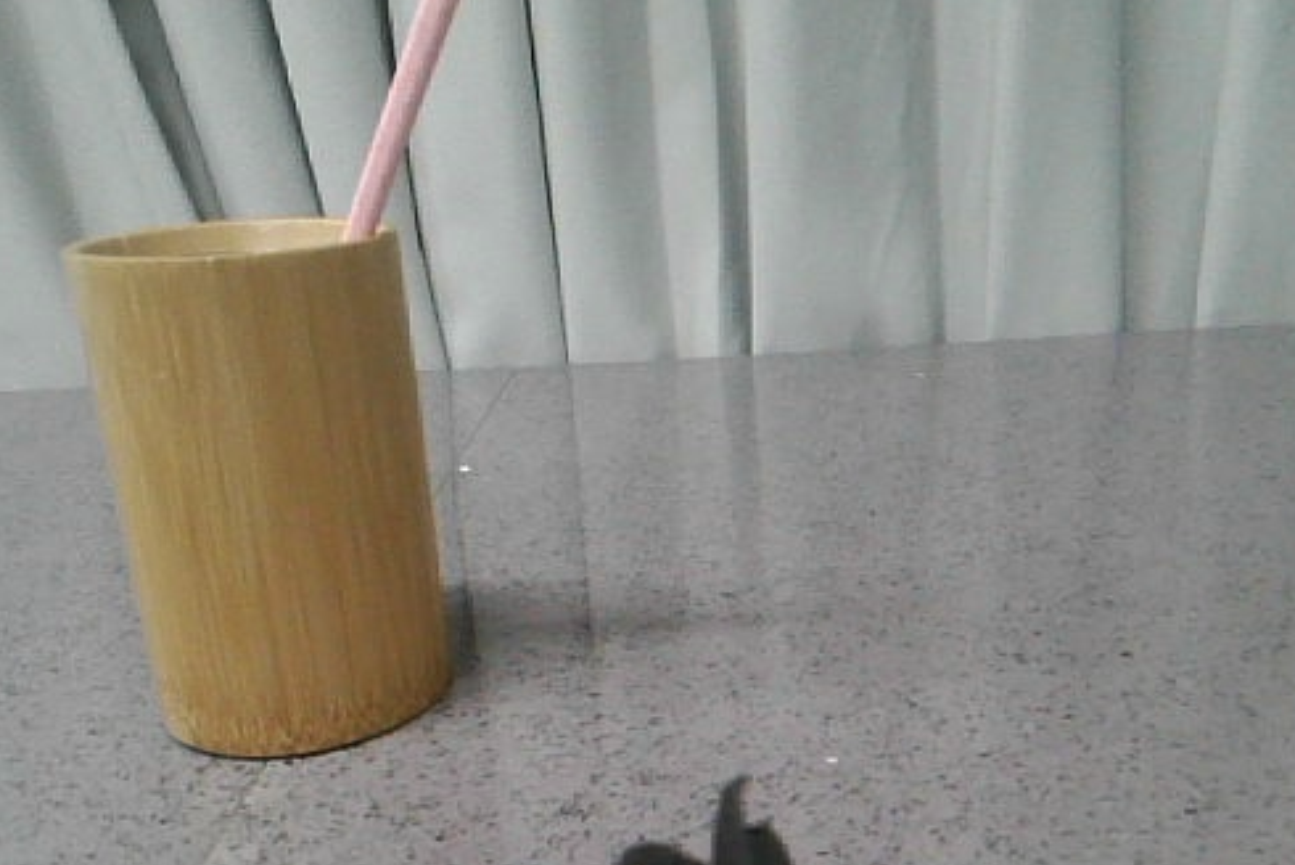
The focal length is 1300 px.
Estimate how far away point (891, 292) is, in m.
0.740
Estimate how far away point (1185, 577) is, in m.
0.420
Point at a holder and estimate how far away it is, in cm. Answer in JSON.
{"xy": [268, 485], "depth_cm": 31.9}
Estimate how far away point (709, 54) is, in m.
0.691
